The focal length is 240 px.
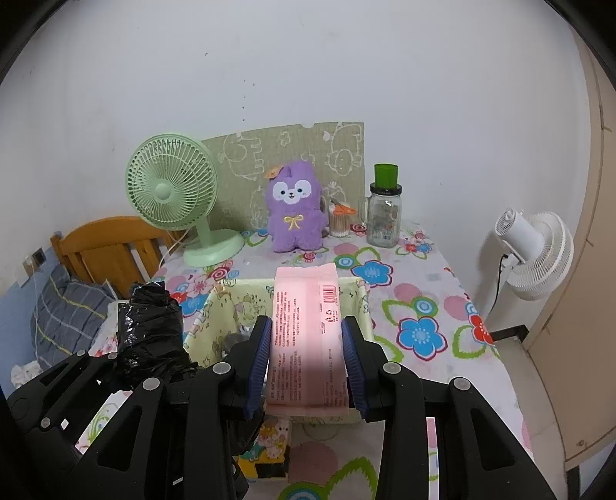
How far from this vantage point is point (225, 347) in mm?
281

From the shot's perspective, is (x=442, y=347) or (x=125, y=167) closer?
(x=442, y=347)

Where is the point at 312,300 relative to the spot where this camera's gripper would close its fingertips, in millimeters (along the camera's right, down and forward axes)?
(2, -16, 0)

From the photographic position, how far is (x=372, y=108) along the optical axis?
18.80 inches

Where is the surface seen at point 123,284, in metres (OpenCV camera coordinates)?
(-0.791, 0.089, 0.801)

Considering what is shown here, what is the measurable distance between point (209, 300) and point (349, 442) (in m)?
0.237

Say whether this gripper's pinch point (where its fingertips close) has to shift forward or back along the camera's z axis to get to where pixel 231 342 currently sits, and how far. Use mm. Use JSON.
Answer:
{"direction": "forward", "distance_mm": 144}

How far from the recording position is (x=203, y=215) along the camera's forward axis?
18.23 inches

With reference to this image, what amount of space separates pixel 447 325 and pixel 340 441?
23.8 cm

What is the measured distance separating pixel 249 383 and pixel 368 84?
629 mm

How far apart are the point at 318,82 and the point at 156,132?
18.64 inches

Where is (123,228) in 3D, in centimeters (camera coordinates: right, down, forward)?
(-65.1, -12.5, 65.4)

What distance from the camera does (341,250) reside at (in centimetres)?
53.4

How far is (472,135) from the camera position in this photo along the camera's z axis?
470 millimetres

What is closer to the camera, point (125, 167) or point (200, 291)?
point (200, 291)

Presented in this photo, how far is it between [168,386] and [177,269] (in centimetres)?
54.0

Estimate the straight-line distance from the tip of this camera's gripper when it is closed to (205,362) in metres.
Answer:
0.178

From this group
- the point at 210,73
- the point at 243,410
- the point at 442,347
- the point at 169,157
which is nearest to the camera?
the point at 243,410

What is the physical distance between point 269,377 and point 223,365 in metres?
0.033

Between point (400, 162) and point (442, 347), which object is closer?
point (442, 347)

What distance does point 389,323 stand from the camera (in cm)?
34.1

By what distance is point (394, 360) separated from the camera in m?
0.284

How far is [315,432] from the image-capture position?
216 millimetres

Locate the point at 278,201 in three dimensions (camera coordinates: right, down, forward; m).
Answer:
(-0.063, -0.142, 0.528)

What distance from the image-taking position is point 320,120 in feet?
1.663

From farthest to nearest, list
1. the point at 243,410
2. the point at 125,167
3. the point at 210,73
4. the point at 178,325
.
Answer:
the point at 125,167 > the point at 210,73 > the point at 178,325 > the point at 243,410

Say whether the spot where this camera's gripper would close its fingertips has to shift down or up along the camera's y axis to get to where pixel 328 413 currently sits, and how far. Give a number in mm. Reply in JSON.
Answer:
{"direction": "down", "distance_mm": 32}
